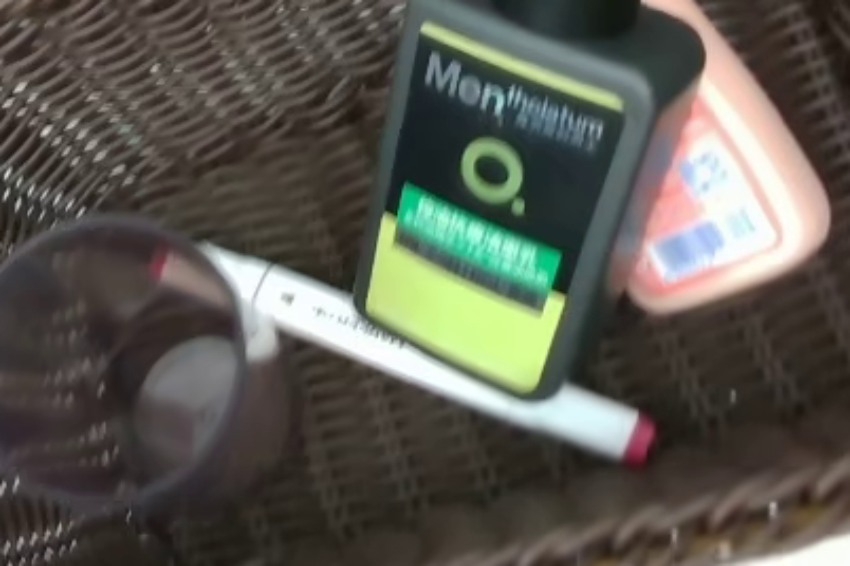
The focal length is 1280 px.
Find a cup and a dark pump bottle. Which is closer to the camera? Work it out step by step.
Cup: pixel (125, 387), depth ≈ 40.0 cm
Dark pump bottle: pixel (544, 87), depth ≈ 28.8 cm
Comparison: 28.8 < 40.0
Closer: dark pump bottle
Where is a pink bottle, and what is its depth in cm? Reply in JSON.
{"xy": [741, 208], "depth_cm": 31.6}
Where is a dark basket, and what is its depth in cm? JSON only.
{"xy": [178, 64], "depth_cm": 37.4}
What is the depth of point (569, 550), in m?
0.274
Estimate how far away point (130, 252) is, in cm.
37.5
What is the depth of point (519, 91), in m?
0.292
